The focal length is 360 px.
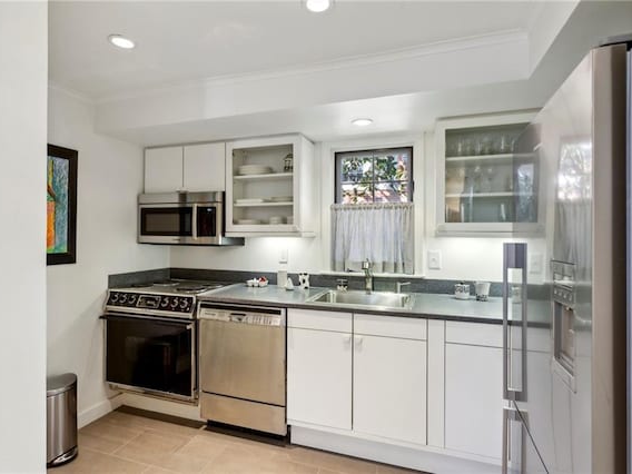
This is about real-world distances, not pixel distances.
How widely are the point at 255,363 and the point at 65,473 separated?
126cm

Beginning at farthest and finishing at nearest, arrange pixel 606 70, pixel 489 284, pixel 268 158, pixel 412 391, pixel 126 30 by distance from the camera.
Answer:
1. pixel 268 158
2. pixel 489 284
3. pixel 412 391
4. pixel 126 30
5. pixel 606 70

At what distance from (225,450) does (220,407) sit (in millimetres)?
269

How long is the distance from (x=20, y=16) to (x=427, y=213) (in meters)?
2.51

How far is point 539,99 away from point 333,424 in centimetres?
229

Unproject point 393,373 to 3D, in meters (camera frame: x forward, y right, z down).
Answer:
(2.20, 0.46, 0.82)

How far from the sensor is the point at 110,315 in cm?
279

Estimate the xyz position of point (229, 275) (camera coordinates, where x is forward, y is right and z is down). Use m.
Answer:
(3.29, -0.79, 0.35)

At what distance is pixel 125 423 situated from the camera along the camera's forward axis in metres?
2.71

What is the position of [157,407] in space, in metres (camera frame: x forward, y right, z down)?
(2.91, -1.29, 1.39)

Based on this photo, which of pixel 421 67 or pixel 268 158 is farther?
pixel 268 158

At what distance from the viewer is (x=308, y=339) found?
93.0 inches

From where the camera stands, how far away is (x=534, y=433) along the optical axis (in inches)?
45.5

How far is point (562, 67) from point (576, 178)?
117cm

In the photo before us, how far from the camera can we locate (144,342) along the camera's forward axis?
2.67m

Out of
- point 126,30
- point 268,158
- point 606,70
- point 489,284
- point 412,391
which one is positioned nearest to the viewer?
point 606,70

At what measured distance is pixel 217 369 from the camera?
8.33ft

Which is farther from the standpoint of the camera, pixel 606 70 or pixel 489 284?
pixel 489 284

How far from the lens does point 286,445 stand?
2.46 metres

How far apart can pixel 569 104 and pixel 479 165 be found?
1.61 meters

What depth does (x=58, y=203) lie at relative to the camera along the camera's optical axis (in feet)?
8.01

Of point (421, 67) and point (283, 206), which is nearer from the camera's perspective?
point (421, 67)

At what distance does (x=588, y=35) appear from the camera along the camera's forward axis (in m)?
1.39
